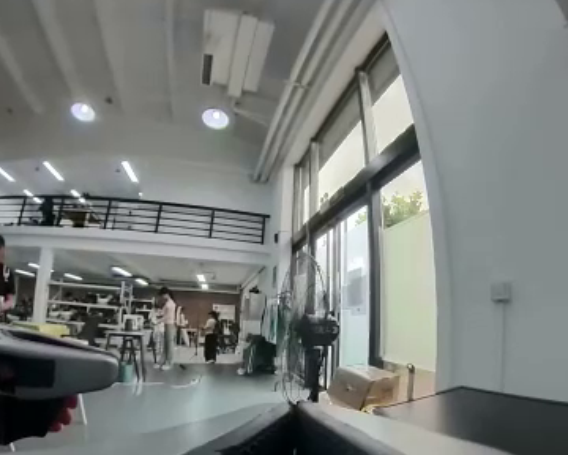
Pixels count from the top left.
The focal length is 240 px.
Is it the point at (240, 78) or the point at (234, 226) that's farther from the camera? Answer in a sentence.
Answer:
In terms of distance to the camera, between the point at (240, 78) and the point at (234, 226) the larger belongs to the point at (234, 226).
Give the 3D distance separating the point at (234, 226) and the point at (240, 78). In m, please. Answer in a sentence.
Answer:
As the crow flies, the point at (234, 226) to the point at (240, 78) is 3.15 metres.
Which is the more distant of the point at (194, 302) and the point at (407, 160)? Answer in a sentence.
Answer:
Depth comparison of the point at (194, 302) and the point at (407, 160): the farther is the point at (194, 302).
how far away is the point at (111, 122) from the camera in this shot
In m, please. Answer in a sentence.
Answer:
The point at (111, 122) sits 5.35 metres from the camera.
